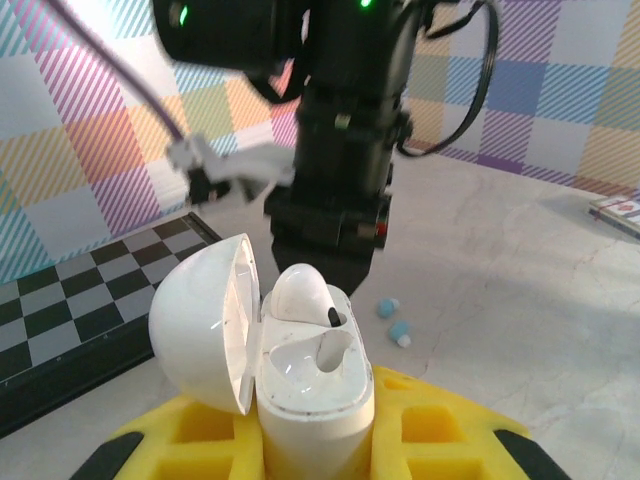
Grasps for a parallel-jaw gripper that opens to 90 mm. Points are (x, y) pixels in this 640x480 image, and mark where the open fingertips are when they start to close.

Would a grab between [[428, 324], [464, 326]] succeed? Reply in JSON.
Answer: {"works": false, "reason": "misses"}

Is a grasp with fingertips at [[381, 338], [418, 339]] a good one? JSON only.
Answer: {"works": true}

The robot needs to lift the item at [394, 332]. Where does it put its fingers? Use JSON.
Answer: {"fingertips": [[380, 338], [419, 336]]}

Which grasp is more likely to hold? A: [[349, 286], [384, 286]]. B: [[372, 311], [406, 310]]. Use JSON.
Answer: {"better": "B", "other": "misses"}

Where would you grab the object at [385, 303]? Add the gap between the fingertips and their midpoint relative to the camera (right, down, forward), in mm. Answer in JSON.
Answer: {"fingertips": [[370, 309], [408, 312]], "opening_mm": 40, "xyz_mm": [80, 74, 418]}

